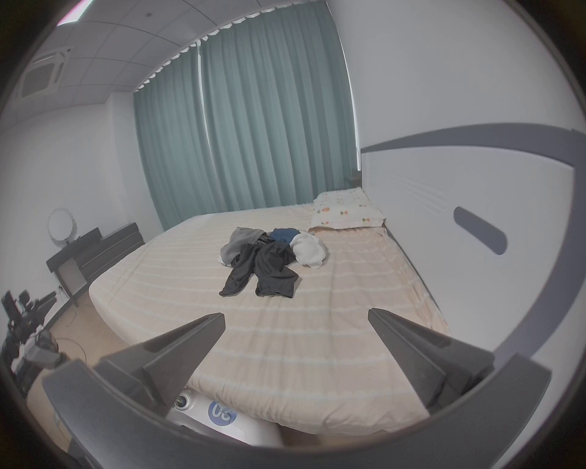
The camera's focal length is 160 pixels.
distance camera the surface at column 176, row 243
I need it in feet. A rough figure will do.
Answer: around 4 ft
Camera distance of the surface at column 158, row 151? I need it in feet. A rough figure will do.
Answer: around 6 ft
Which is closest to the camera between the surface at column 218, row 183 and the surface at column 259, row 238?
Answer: the surface at column 259, row 238
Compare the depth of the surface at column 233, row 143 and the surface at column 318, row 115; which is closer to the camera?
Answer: the surface at column 318, row 115
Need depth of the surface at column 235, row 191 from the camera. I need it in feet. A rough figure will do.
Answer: around 6 ft
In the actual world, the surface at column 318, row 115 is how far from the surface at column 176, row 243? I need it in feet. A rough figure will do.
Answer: around 6 ft
